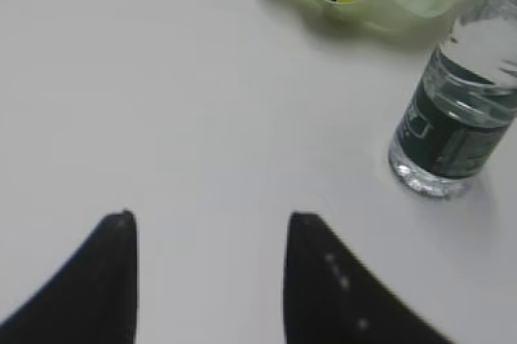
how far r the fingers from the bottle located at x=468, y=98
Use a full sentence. The separation between the fingertips and the bottle located at x=468, y=98 measures 29.1 centimetres.
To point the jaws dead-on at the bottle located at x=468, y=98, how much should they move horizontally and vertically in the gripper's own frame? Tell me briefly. Move 15.2 centimetres right and 6.5 centimetres down.
